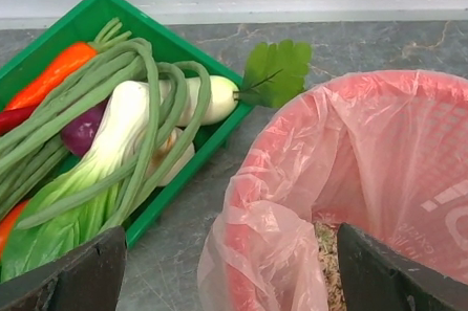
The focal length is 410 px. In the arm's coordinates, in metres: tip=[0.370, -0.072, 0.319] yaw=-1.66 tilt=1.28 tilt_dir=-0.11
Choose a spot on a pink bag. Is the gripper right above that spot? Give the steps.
Pink bag: at (424, 159)
Going straight down, the gripper lands at: (224, 281)
Gap right in the picture ≈ 0.162 m
Gap up in the picture ≈ 0.108 m
Picture right, in the arm's axes = (cos(yaw), sin(yaw)) = (cos(-1.66), sin(-1.66)) = (-0.089, -0.996)
Picture up, in the arm's axes = (-sin(yaw), cos(yaw)) = (0.996, -0.089)
Move = gap right * picture right + gap up * picture up = 0.162 * (-0.089, -0.996) + 0.108 * (0.996, -0.089) = (0.093, -0.171) m
New position = tip + move = (0.370, -0.072) + (0.093, -0.171) = (0.463, -0.243) m
Length of the move = sqrt(0.093^2 + (-0.171)^2) = 0.195 m
Lined up (within 0.02 m)? 0.195 >= 0.02, so no
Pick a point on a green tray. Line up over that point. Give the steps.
Green tray: at (81, 23)
Going straight down, the gripper lands at: (224, 281)
Gap right in the picture ≈ -0.170 m
Gap up in the picture ≈ 0.336 m
Picture right, in the arm's axes = (cos(yaw), sin(yaw)) = (cos(-1.66), sin(-1.66)) = (-0.089, -0.996)
Picture up, in the arm's axes = (-sin(yaw), cos(yaw)) = (0.996, -0.089)
Move = gap right * picture right + gap up * picture up = -0.170 * (-0.089, -0.996) + 0.336 * (0.996, -0.089) = (0.350, 0.139) m
New position = tip + move = (0.370, -0.072) + (0.350, 0.139) = (0.720, 0.067) m
Length of the move = sqrt(0.350^2 + 0.139^2) = 0.377 m
Lined up before the move (within 0.02 m)? 0.377 >= 0.02, so no
